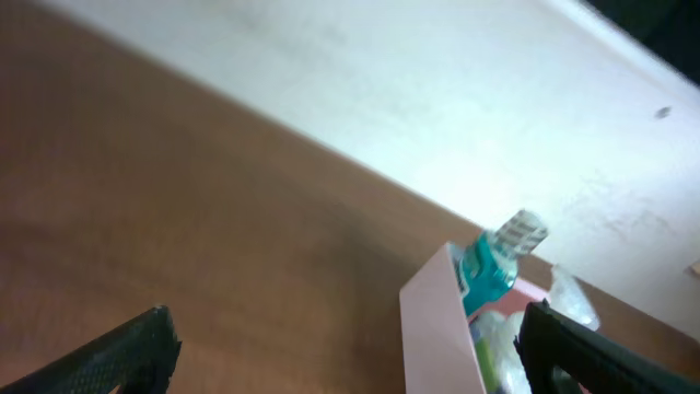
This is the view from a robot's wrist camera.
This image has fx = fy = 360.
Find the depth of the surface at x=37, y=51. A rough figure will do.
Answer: About 423 millimetres.
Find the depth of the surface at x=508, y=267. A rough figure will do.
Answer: About 309 millimetres.
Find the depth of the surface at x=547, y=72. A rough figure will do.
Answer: About 552 millimetres.
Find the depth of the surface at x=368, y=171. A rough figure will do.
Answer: About 636 millimetres.
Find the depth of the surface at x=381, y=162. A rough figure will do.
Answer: About 642 millimetres.
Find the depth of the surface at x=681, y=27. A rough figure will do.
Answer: About 548 millimetres.
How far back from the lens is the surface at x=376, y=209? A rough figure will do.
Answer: About 546 millimetres.
